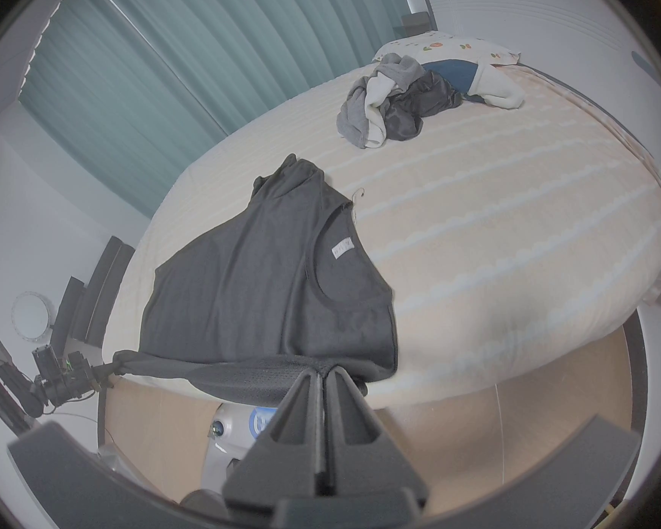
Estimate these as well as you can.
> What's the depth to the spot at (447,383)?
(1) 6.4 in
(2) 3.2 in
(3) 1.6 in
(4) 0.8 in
1
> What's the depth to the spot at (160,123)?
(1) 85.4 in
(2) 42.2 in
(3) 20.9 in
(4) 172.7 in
2
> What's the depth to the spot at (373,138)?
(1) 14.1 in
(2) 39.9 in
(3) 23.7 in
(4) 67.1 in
1
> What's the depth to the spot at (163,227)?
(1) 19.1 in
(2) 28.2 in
2
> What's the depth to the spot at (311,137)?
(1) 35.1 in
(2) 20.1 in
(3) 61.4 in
2
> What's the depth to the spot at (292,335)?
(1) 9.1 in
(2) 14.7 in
1
